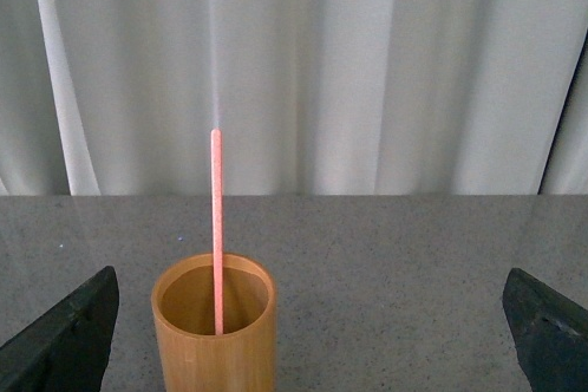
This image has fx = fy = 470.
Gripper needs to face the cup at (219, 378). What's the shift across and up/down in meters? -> 0.035 to the left, 0.188 down
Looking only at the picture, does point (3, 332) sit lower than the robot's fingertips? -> yes
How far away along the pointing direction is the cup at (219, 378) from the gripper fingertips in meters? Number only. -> 0.115
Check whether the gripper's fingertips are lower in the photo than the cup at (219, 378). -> no
